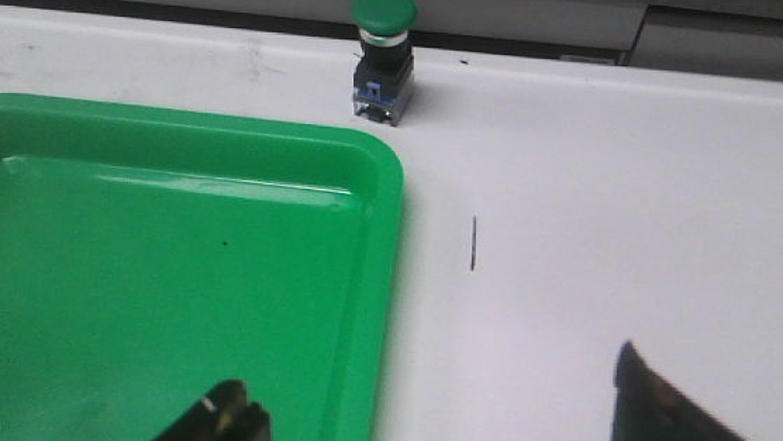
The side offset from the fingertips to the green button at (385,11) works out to 0.027 m to the left.
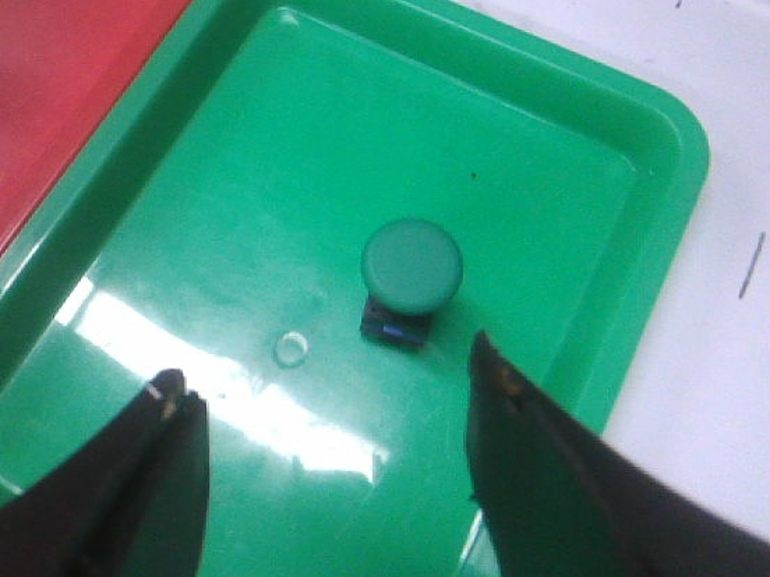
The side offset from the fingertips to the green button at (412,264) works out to 0.031 m to the right.
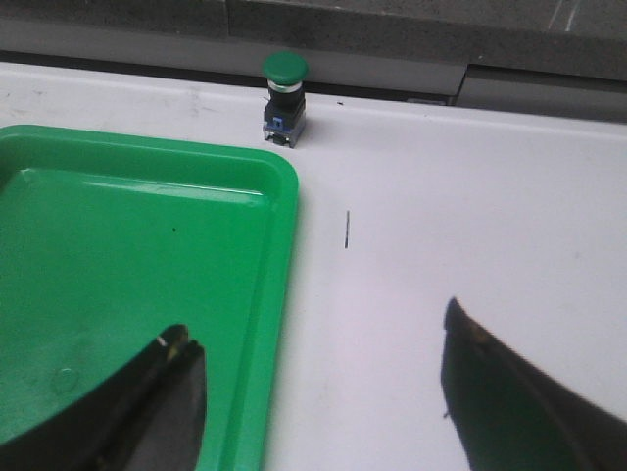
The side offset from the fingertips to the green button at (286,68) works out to 0.025 m to the left.
